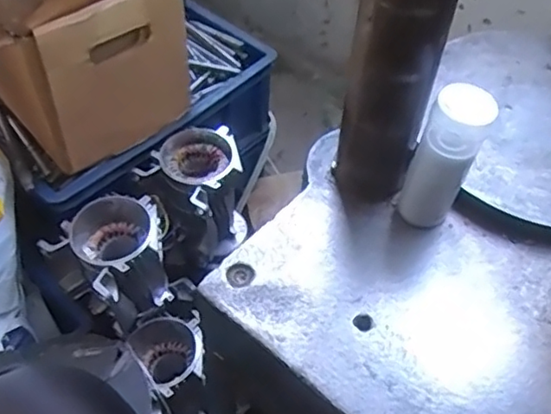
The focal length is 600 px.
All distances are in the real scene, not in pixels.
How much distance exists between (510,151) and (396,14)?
0.21 meters

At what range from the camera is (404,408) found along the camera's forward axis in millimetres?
410

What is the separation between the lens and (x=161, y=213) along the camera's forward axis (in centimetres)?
73.5

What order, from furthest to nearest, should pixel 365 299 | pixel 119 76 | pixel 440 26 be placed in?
pixel 119 76
pixel 365 299
pixel 440 26

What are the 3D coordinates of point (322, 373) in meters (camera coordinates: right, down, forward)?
(0.033, 0.118, 0.424)

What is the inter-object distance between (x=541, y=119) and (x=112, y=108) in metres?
0.47

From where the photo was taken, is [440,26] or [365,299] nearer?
[440,26]

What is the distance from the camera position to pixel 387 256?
488 millimetres

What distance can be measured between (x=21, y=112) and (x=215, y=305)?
15.40 inches

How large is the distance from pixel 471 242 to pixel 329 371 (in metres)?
0.17

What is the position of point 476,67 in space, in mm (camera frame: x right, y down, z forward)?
(202, -141, 605)

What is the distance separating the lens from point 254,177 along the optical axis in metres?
1.00

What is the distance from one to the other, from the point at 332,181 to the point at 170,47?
0.31m

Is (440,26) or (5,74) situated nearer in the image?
(440,26)

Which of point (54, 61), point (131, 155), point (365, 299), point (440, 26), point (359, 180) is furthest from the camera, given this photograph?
point (131, 155)

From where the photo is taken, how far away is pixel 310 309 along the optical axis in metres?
0.46

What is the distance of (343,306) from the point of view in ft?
1.50

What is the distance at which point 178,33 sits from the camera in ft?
2.36

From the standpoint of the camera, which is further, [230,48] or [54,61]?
[230,48]

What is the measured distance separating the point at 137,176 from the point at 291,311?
0.39m

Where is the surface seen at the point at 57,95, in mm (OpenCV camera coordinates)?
(-234, -119, 646)

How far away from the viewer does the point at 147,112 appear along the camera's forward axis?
2.482ft

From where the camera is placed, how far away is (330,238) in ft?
1.63
